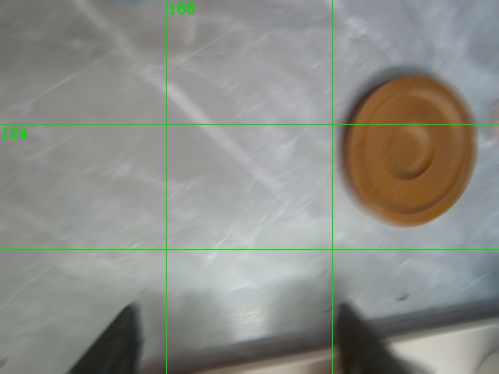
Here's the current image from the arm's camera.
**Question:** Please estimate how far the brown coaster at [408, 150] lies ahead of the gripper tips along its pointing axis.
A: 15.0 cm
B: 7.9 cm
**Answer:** A

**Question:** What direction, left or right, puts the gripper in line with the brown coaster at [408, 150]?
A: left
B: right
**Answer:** B

